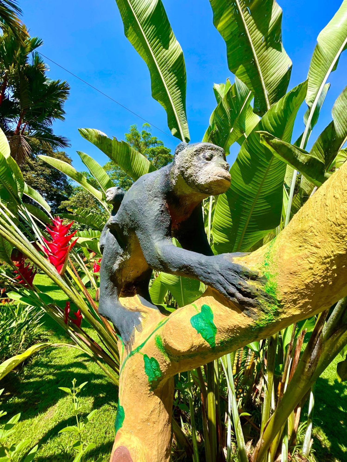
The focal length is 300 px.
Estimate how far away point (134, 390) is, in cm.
127.8
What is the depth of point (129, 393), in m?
1.297
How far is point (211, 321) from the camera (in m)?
1.016
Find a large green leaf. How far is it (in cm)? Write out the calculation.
Pixel: (256, 182)
Edge pixels: (229, 251), (301, 83)
Apparent size = √((301 - 229)² + (251 - 83)²) = 183 px
Physical size ≈ 90.0 cm
Depth = focal length × physical size / apparent size = 300 × 90.0 / 183 = 147.5 cm
